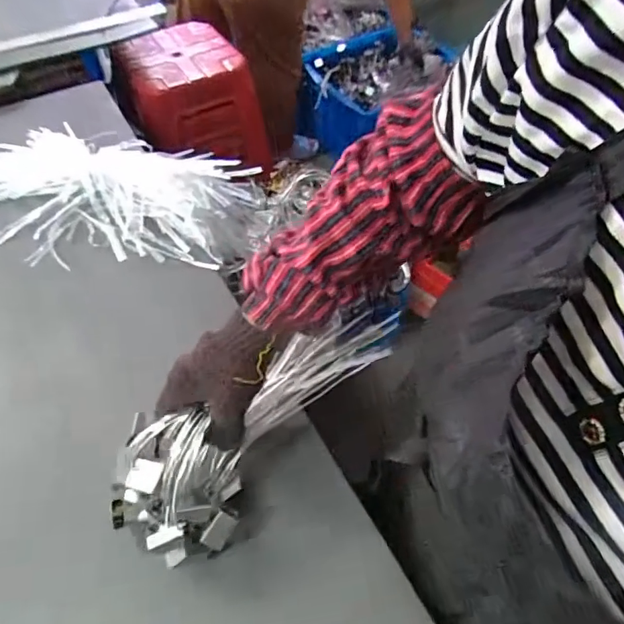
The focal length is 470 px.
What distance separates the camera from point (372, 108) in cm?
186.0

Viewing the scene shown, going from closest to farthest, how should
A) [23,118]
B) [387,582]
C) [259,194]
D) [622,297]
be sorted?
1. [622,297]
2. [387,582]
3. [23,118]
4. [259,194]

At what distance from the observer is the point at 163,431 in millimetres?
411

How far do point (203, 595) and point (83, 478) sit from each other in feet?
0.86

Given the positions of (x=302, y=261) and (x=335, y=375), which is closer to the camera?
(x=302, y=261)

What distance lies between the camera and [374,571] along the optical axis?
51.3 cm

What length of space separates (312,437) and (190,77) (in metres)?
0.94

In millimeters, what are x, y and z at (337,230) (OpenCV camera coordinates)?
(22, -68, 395)

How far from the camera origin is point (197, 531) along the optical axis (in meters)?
0.45

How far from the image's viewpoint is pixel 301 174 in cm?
112.8

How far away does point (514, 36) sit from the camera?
0.730 ft

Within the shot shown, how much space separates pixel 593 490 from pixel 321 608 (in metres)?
0.40

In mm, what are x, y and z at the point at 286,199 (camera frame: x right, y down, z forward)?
(-61, -273, 1146)

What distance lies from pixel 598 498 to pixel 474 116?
0.641 ft

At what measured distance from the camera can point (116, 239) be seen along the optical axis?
2.353ft

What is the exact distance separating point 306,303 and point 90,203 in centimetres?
50.8

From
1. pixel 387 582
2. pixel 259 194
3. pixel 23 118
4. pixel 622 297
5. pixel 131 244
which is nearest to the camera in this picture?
pixel 622 297

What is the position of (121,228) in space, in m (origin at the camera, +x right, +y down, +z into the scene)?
(-0.290, -0.128, 0.721)

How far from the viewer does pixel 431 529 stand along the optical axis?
0.42m

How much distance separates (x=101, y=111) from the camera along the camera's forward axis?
95.9cm

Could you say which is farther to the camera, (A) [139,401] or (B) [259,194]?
(B) [259,194]

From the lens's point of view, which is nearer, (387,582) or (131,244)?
(387,582)
